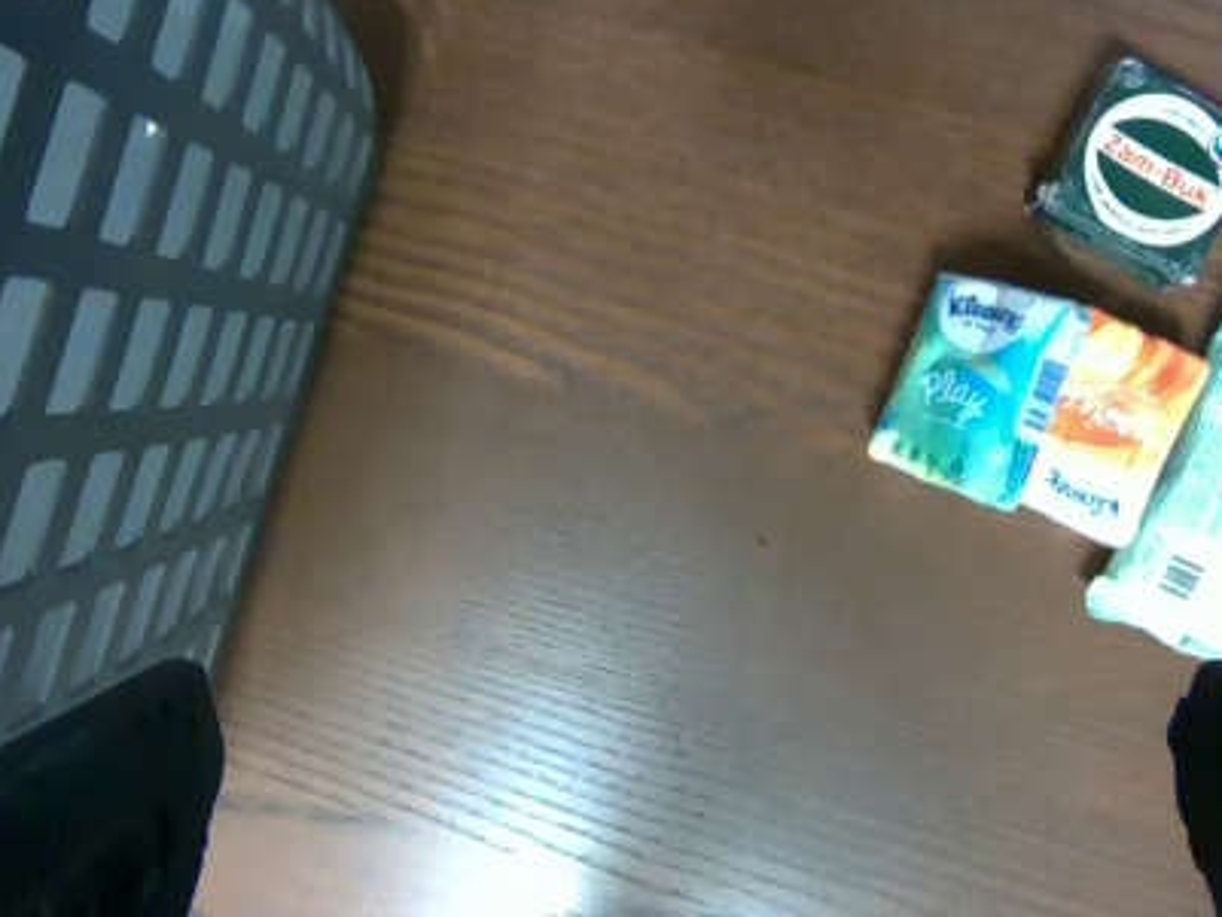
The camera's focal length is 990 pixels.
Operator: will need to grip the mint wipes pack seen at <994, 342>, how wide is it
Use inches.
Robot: 2.1
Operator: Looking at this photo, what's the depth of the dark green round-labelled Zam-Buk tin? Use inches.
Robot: 14.1
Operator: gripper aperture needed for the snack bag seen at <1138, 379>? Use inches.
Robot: 1.7
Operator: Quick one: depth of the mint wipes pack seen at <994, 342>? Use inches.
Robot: 13.5
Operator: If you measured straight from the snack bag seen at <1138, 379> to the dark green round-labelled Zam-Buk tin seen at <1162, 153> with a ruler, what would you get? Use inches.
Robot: 3.3
